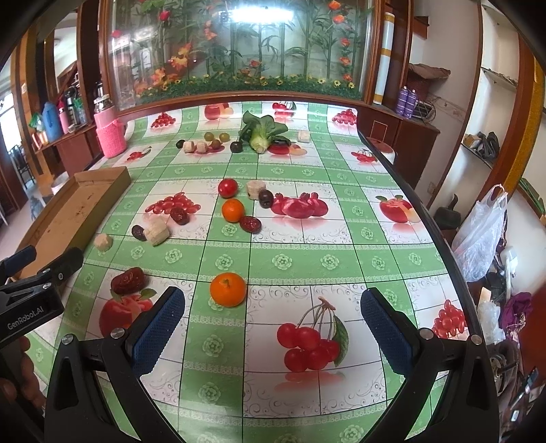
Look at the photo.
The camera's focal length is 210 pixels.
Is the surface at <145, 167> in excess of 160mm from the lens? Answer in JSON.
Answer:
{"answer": true}
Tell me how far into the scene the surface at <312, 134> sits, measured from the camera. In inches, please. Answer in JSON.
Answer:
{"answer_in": 20.8}
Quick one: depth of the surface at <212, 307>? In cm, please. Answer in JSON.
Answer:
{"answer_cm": 19.6}
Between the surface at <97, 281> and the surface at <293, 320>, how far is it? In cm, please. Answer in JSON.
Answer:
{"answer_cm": 25.0}
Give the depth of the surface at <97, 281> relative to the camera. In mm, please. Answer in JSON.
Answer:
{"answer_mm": 197}
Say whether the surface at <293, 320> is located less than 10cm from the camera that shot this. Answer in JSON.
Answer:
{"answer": false}
